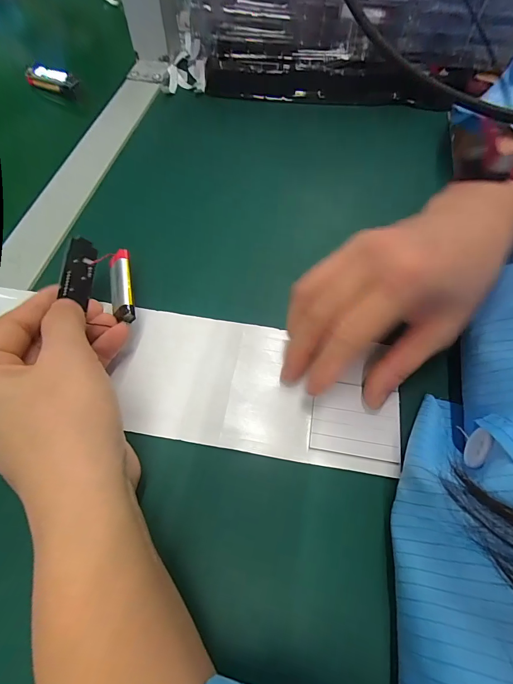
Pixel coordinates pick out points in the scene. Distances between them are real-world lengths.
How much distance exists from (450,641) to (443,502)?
44 millimetres

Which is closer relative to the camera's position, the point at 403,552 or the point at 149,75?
the point at 403,552

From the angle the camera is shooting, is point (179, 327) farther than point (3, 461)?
Yes

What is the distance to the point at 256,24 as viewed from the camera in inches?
13.01

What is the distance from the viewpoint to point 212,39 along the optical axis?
351 millimetres

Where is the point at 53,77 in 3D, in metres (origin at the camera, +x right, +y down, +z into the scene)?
(-0.212, -0.277, 0.366)

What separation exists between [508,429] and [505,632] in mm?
67

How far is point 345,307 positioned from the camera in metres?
0.172

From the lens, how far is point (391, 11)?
1.040 feet

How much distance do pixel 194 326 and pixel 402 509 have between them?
153mm

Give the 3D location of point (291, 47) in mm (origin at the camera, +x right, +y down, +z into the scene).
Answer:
(34, -289, 343)

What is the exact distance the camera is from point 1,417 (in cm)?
13.7

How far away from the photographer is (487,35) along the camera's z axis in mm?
328

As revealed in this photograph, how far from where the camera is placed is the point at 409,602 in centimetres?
13.8

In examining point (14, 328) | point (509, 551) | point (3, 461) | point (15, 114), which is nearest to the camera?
point (509, 551)

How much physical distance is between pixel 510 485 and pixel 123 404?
18.3cm

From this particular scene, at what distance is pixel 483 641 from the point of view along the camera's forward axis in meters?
0.117

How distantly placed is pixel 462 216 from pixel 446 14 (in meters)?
0.258

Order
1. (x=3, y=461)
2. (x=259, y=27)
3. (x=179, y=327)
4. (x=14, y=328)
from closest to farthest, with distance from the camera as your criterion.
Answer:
(x=3, y=461)
(x=14, y=328)
(x=179, y=327)
(x=259, y=27)

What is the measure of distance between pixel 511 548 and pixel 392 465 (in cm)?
7.8

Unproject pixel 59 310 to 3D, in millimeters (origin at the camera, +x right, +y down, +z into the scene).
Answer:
(-100, -16, 178)

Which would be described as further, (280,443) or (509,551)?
(280,443)

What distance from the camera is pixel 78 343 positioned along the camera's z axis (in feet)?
0.516
